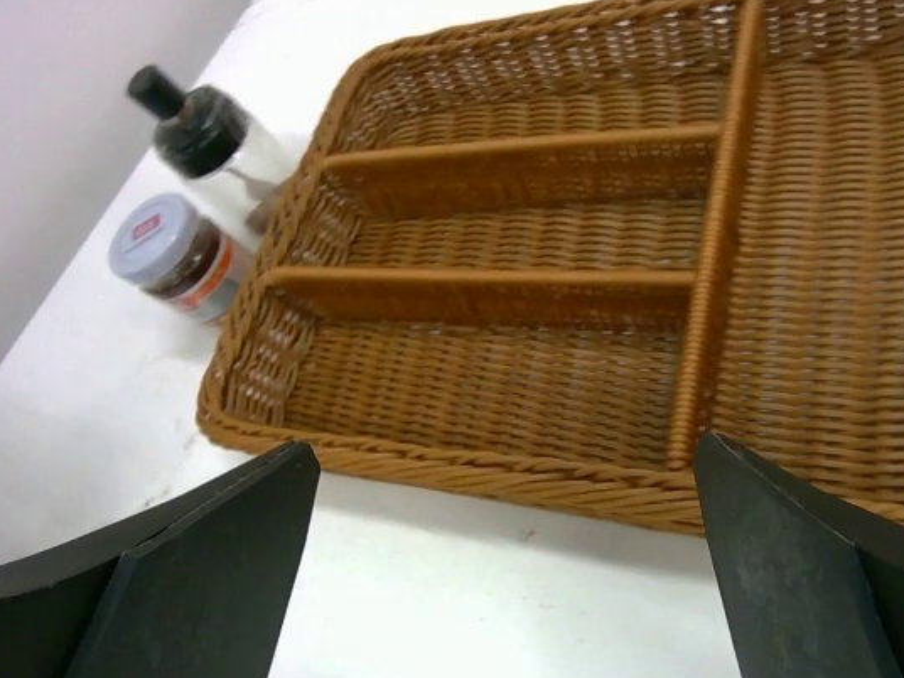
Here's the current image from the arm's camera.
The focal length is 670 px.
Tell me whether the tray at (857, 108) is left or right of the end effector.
right

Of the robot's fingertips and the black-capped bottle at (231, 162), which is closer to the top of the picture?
the black-capped bottle at (231, 162)

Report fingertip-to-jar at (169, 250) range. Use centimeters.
33.0

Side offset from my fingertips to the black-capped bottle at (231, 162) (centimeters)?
left 18.2

